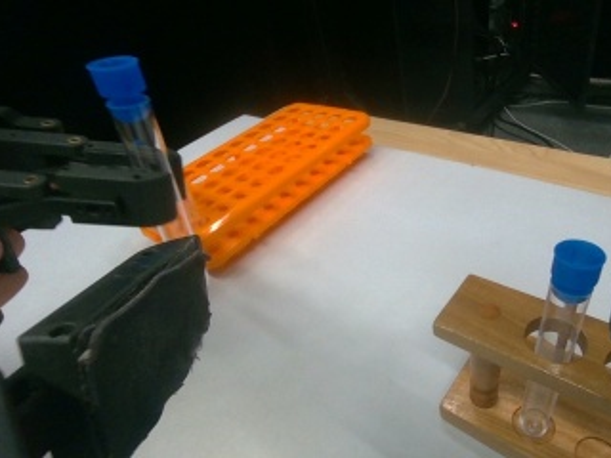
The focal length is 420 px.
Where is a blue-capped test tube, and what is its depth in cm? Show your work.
Location: (115, 71)
Edges: (128, 153), (163, 138)
Size in the image = √((163 - 128)² + (153 - 138)²) = 38 px
Actual size ≈ 1.4 cm
Depth = focal length × actual size / size in the image = 420 × 1.4 / 38 = 15.5 cm
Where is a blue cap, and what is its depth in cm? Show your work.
Location: (579, 260)
Edges: (575, 296), (581, 241)
Size in the image = √((581 - 575)² + (296 - 241)²) = 55 px
Actual size ≈ 1.9 cm
Depth = focal length × actual size / size in the image = 420 × 1.9 / 55 = 14.5 cm
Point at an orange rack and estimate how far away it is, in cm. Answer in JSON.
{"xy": [258, 176], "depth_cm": 38.9}
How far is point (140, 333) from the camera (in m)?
0.07
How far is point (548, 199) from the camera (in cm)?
36.4
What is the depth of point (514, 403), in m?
0.21
